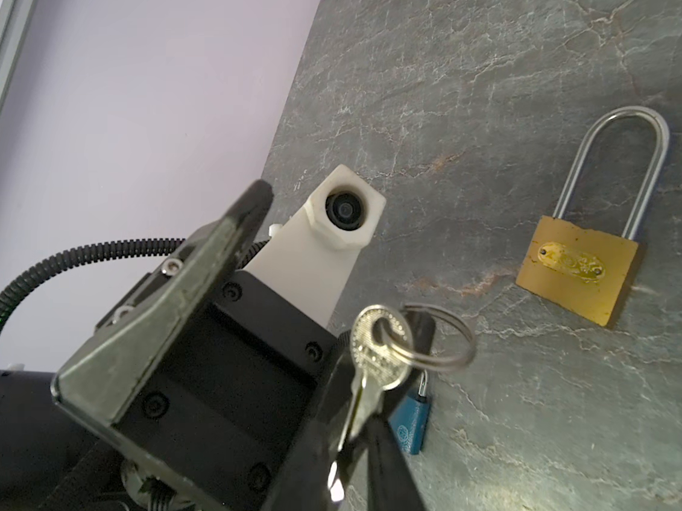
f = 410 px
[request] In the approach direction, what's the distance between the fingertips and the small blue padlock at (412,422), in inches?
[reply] 5.4 in along the approach axis.
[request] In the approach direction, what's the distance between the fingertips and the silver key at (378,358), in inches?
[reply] 0.4 in along the approach axis.
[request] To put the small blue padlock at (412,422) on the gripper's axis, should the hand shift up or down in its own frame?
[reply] It's down in the gripper's frame.
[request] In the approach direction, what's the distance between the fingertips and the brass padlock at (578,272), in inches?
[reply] 4.9 in along the approach axis.
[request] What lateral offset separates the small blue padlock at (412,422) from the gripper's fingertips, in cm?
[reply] Roughly 5.0 cm right.
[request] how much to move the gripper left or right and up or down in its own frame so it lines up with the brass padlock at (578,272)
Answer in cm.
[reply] The gripper should go 13.2 cm right and 4.3 cm down.
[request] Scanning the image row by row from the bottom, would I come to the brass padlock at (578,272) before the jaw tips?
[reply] No.
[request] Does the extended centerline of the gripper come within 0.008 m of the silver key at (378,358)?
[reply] no
